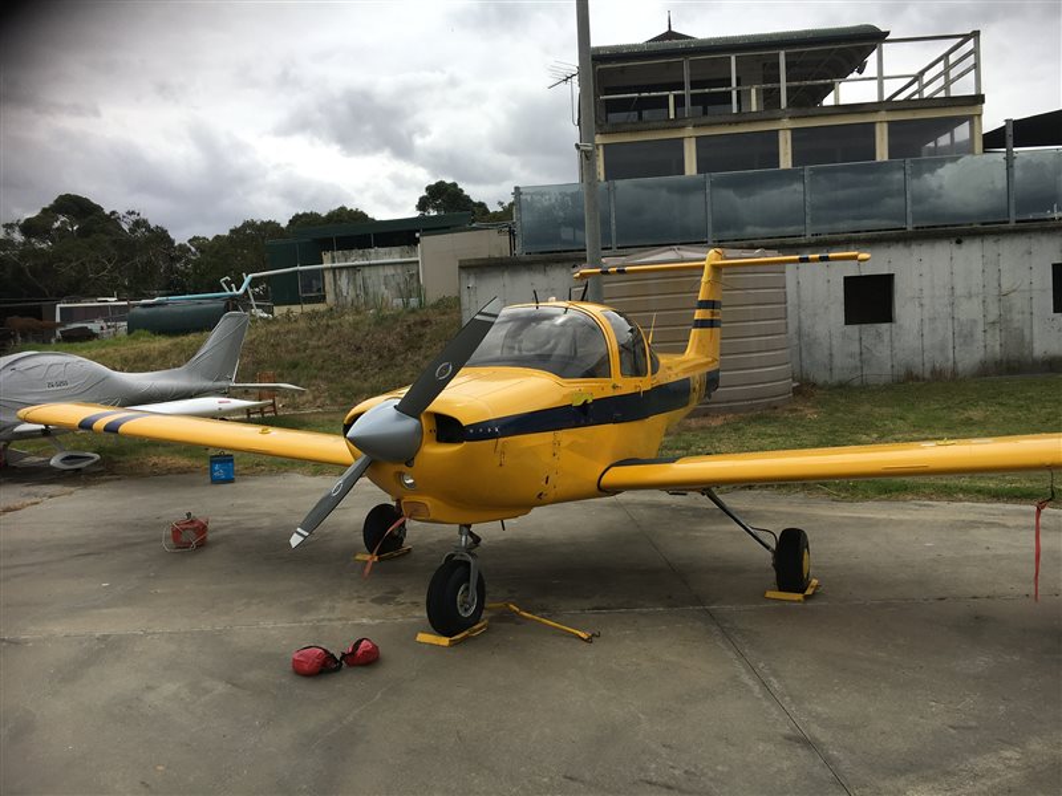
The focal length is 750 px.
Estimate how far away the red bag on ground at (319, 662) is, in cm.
443.4
